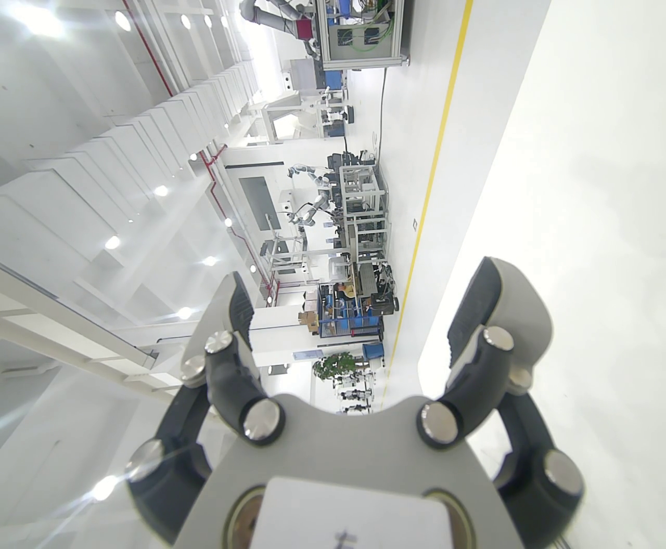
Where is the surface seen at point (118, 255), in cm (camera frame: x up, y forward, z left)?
(1.4, 330.3, 332.9)

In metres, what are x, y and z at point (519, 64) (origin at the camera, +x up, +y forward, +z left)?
(0.913, 1.103, -0.792)

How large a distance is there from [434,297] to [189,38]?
649.8 centimetres

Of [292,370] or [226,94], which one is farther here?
[292,370]

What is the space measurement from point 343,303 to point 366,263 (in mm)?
1302

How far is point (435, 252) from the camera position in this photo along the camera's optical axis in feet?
7.582

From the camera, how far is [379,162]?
4411mm

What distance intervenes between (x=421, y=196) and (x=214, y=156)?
202.76 inches

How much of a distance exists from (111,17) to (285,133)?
3222 millimetres

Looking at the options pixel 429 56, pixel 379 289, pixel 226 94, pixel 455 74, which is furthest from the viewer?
pixel 226 94

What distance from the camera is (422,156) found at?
93.95 inches

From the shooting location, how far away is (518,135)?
0.928 feet

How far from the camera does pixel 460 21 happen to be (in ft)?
4.961

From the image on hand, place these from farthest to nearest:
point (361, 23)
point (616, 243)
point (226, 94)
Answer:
point (226, 94) → point (361, 23) → point (616, 243)

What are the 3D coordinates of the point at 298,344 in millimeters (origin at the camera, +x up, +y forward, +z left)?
(-2065, 5428, 1266)

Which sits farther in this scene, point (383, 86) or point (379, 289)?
point (379, 289)

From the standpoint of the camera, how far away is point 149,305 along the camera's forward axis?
3.952 meters

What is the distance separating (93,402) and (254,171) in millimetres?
5342

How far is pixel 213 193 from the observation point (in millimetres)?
5493

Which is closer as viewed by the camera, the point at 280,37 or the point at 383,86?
the point at 383,86

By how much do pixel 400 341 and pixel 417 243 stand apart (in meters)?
2.015

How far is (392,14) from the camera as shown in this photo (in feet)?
7.149

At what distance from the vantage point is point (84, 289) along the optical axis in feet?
9.287
